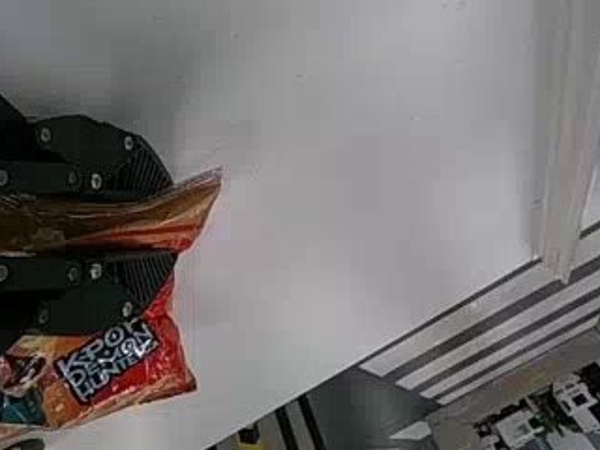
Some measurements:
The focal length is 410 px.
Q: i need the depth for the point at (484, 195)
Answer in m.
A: I'd say 0.336 m.
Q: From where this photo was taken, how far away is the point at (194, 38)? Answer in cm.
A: Close to 16.6 cm.
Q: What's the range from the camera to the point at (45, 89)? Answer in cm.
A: 15.9 cm from the camera.
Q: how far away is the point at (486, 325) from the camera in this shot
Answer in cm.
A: The camera is 340.9 cm from the point at (486, 325).
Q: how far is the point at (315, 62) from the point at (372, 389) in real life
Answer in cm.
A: Approximately 383.7 cm.
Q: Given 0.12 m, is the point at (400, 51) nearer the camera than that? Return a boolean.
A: false
